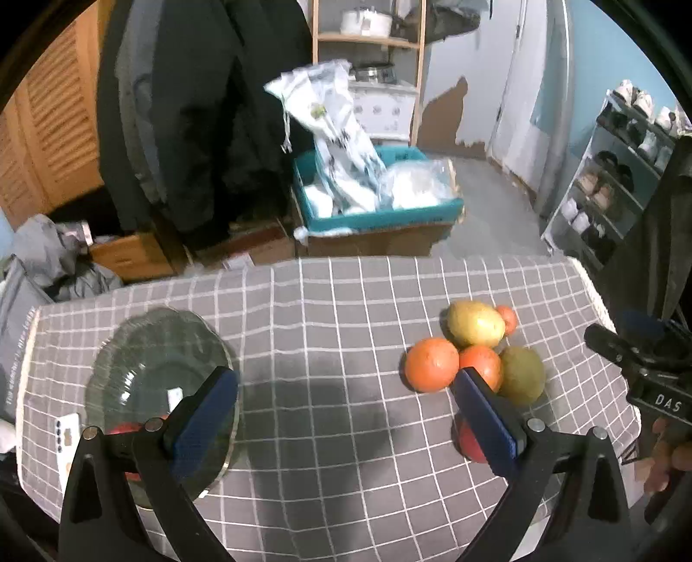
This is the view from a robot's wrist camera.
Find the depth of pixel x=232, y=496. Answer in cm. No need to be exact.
20 cm
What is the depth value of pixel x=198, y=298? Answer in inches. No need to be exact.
13 in
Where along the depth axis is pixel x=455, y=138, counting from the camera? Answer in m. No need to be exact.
1.45 m
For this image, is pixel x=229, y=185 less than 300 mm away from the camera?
nope
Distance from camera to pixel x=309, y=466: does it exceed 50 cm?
nope
